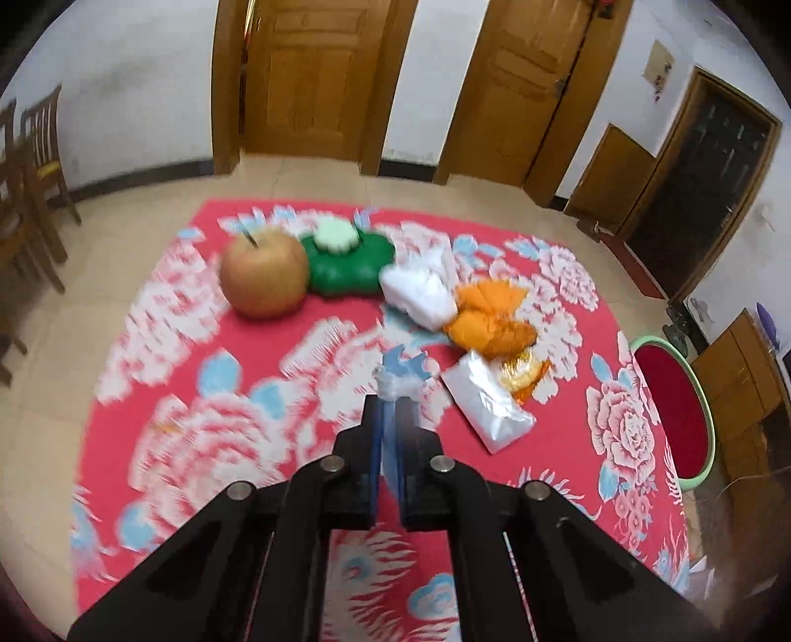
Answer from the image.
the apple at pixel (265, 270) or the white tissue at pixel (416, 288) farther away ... The white tissue.
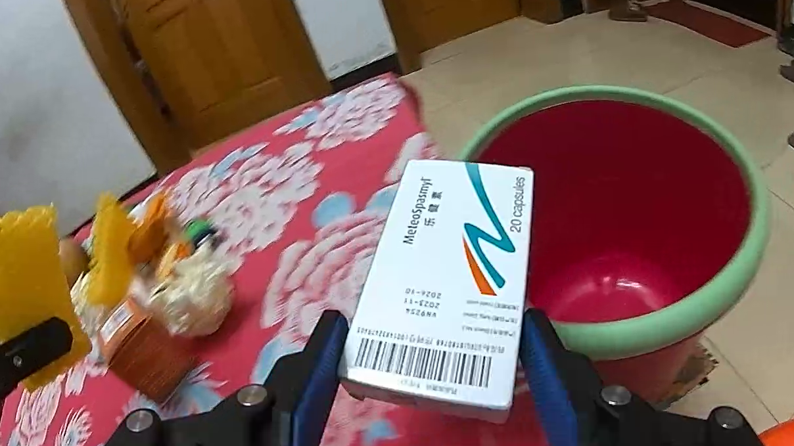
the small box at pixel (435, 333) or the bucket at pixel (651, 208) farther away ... The bucket.
